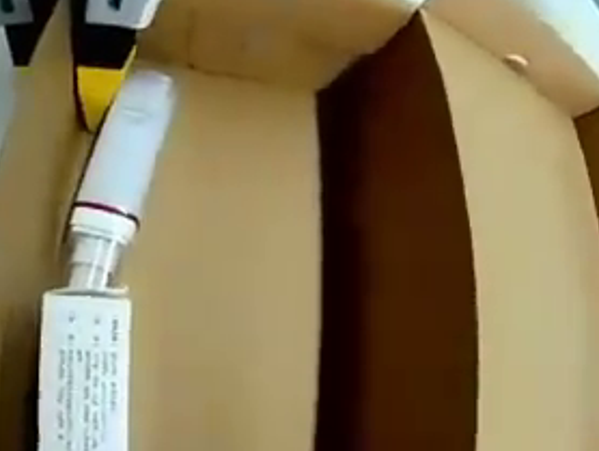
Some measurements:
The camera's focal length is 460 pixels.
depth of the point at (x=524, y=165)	209 millimetres
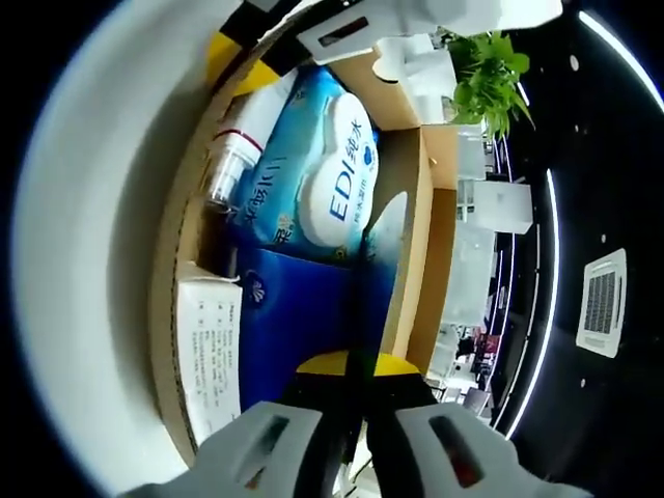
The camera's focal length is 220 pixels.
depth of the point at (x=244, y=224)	104 millimetres
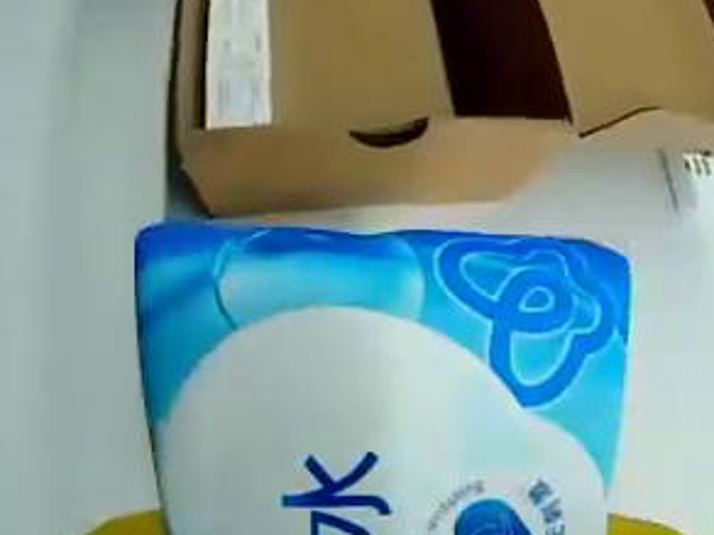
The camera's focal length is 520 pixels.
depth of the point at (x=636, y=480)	253 millimetres
